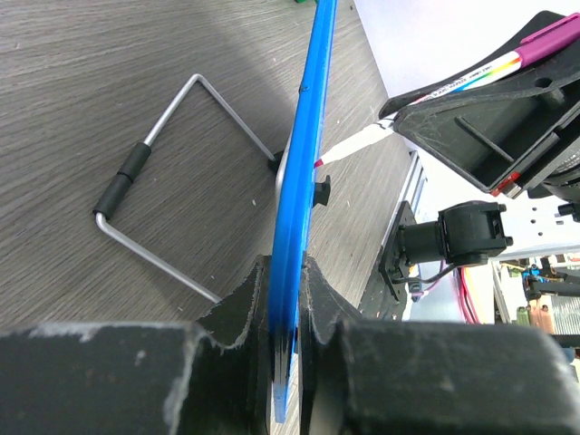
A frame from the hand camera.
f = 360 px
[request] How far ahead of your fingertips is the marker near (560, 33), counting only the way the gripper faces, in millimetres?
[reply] Ignoring sideways offset, the marker near (560, 33) is ahead of the fingertips along the approach axis by 121mm.
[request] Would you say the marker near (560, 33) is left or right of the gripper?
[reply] Measured against the claw, the marker near (560, 33) lies right.
